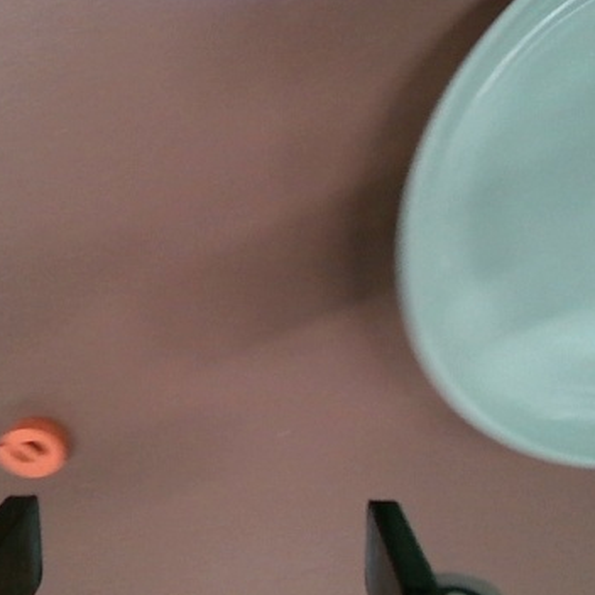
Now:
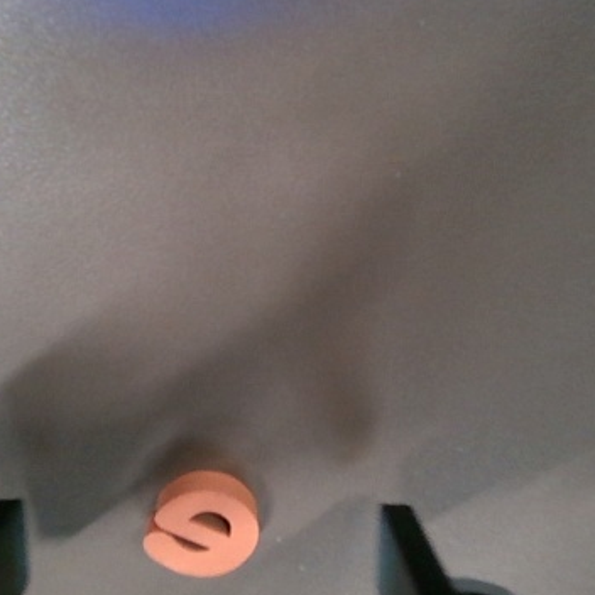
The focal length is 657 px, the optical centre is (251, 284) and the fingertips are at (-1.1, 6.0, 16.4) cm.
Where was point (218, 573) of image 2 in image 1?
[38, 476]
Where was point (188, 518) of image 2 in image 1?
[22, 442]
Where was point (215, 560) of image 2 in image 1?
[36, 468]
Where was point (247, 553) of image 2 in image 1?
[57, 467]
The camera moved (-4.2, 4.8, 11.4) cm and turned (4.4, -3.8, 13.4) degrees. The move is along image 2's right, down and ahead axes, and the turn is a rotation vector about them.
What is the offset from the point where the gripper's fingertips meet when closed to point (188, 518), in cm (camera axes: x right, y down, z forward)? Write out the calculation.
Match in image 1: (22, 442)
Lens distortion: small
Corrected for the turn = (22, 442) rotated by (-4.4, 3.8, -13.4) degrees = (113, 537)
Shift in x = 113 − 188 = -75 px
Pixels from centre = 113 − 251 = -138 px
Depth = (focal length × move right − pixels from centre × move ahead) / shift = (657 × (-4.2) − (-138) × 11.4) / (-75) = (-2759.4 − (-1573.2)) / (-75) = -1186.2 / (-75) = 15.8 cm
Right of the camera = (x − centre x) × depth / focal length = (188 − 251) × 15.8 / 657 = -1.5 cm
Down from the camera = (y − centre y) × depth / focal length = (518 − 284) × 15.8 / 657 = 5.6 cm
Offset = (right, down, depth) − fingertips = (-1.5, 5.6, 15.8) − (-1.1, 6.0, 16.4) = (-0.4, -0.4, -0.6) cm
Between the fingers? yes
